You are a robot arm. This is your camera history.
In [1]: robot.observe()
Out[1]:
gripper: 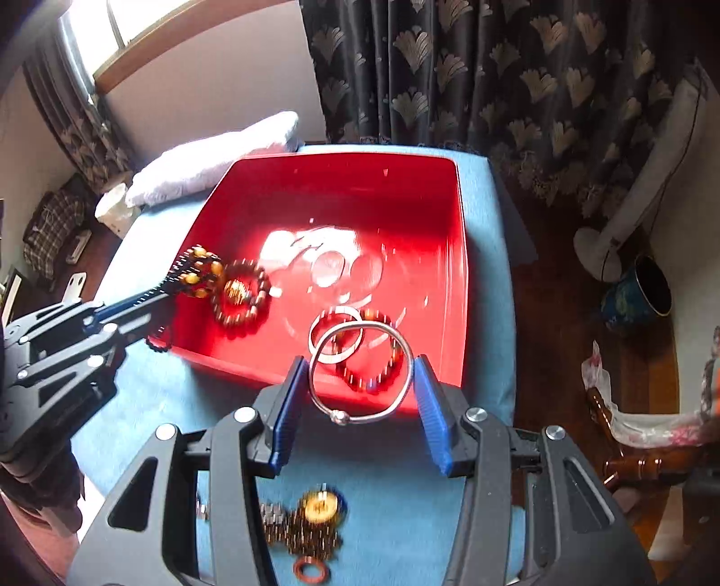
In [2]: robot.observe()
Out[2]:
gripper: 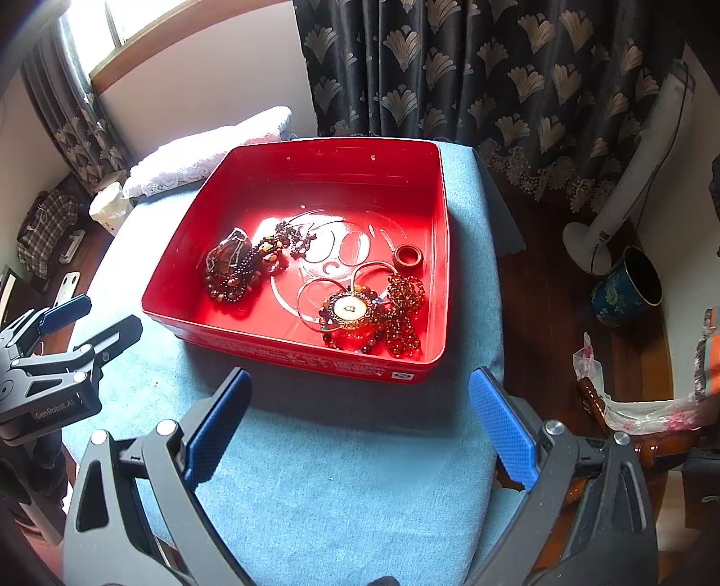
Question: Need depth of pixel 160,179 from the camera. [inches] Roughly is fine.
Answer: 13

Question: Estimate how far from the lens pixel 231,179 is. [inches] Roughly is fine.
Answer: 12

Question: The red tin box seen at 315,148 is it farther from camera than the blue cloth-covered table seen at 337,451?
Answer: yes

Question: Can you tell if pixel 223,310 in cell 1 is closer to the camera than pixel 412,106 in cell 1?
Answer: yes

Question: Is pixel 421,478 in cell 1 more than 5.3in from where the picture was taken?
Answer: yes

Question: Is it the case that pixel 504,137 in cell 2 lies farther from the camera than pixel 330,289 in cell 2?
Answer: yes

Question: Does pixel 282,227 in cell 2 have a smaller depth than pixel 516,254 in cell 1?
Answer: yes

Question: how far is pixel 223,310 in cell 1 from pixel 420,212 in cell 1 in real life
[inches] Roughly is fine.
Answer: 9

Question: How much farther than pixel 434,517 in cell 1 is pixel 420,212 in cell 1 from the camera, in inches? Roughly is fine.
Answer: 5

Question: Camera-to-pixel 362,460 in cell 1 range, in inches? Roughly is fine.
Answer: 7

